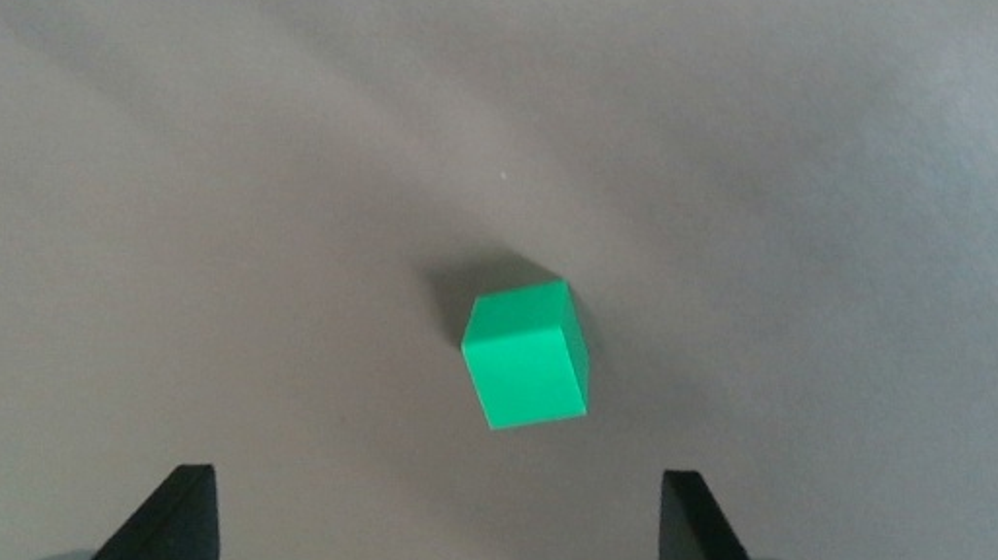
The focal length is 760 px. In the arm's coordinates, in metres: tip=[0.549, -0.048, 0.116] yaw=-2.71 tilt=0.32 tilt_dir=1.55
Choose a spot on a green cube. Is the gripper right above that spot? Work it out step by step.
Green cube: at (524, 354)
Spot straight below the gripper: (493, 321)
Error right in the image ≈ 0.011 m
Error up in the image ≈ -0.007 m
Image right, in the arm's axes = (cos(yaw), sin(yaw)) = (cos(-2.71), sin(-2.71)) = (-0.908, -0.418)
Image up, in the arm's axes = (-sin(yaw), cos(yaw)) = (0.418, -0.908)
Move = error right × image right + error up × image up = 0.011 × (-0.908, -0.418) + (-0.007) × (0.418, -0.908) = (-0.013, 0.002) m
Target = tip + move = (0.549, -0.048) + (-0.013, 0.002) = (0.536, -0.046) m
Distance to move = √((-0.013)² + 0.002²) = 0.013 m
Lined up (within 0.02 m)? 0.013 < 0.02, so yes
